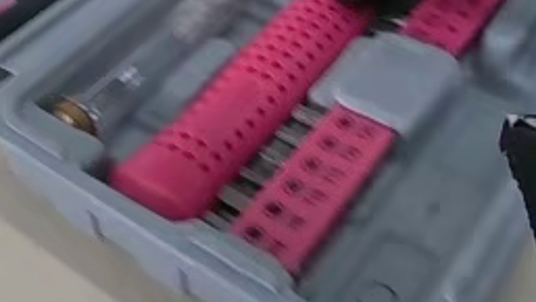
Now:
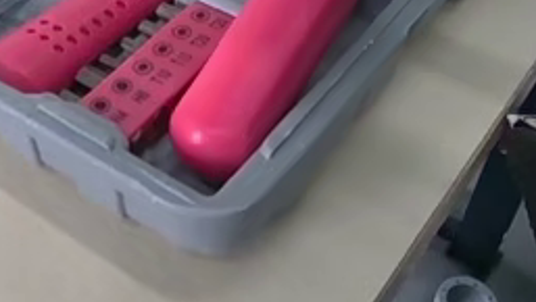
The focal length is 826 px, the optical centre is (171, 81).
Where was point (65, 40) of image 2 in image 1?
[210, 158]
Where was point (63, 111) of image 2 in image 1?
[219, 245]
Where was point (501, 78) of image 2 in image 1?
out of view
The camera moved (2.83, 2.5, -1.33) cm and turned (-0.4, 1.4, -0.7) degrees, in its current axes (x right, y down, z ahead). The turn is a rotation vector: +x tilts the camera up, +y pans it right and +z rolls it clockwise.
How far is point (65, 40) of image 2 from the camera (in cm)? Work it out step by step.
In image 1: (210, 158)
Lens distortion: small
With the camera's turn undone = (210, 158) rotated by (0.4, -1.4, 0.7) degrees = (189, 152)
Disparity in x = 189 - 65 = 124 px
Pixels from centre = 189 - 171 = 18 px
Depth = (focal length * move right - pixels from centre * move ahead) / disparity = (826 * 2.83 - 18 * (-1.33)) / 124 = (2337.58 - (-23.94)) / 124 = 2361.52 / 124 = 19.0 cm
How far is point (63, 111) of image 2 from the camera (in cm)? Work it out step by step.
In image 1: (219, 245)
Lens distortion: small
With the camera's turn undone = (219, 245) rotated by (0.4, -1.4, 0.7) degrees = (197, 239)
Disparity in x = 197 - 63 = 134 px
Pixels from centre = 197 - 171 = 26 px
Depth = (focal length * move right - pixels from centre * move ahead) / disparity = (826 * 2.83 - 26 * (-1.33)) / 134 = (2337.58 - (-34.58)) / 134 = 2372.16 / 134 = 17.7 cm
